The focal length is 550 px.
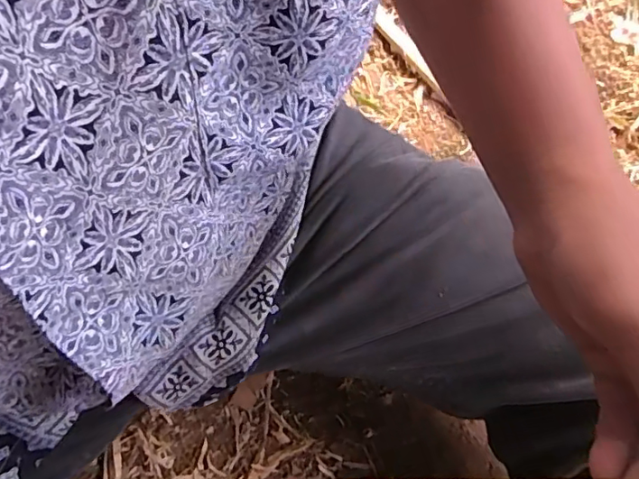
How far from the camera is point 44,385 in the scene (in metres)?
0.259

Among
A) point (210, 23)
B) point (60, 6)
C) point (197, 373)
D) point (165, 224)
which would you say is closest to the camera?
point (60, 6)

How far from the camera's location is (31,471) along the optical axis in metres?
0.336

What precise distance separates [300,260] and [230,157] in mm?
149

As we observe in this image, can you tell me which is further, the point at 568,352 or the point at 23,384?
the point at 568,352

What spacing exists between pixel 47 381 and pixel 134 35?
167mm

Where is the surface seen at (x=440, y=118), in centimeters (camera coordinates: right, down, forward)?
(14.9, -14.9, 67.5)

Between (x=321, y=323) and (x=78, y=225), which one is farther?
(x=321, y=323)

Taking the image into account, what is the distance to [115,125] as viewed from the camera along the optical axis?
198 millimetres

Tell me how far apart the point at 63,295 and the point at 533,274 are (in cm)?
20.9

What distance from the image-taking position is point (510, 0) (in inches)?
10.39

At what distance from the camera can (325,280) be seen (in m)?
0.380

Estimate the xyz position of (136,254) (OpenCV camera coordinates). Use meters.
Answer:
(-0.077, 0.006, 0.232)

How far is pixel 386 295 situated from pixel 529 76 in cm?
17.6

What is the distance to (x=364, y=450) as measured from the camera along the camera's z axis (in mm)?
518

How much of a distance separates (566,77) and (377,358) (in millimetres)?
239

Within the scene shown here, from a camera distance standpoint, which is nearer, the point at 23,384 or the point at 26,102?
the point at 26,102

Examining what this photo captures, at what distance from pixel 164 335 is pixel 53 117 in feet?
0.394

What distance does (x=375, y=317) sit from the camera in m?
0.388

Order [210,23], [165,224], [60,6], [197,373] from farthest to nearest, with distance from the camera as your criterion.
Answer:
[197,373] > [165,224] > [210,23] > [60,6]

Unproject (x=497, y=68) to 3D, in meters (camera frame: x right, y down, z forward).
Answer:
(0.086, -0.083, 0.264)

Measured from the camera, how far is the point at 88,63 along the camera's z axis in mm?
183

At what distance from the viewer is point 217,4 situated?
193 millimetres
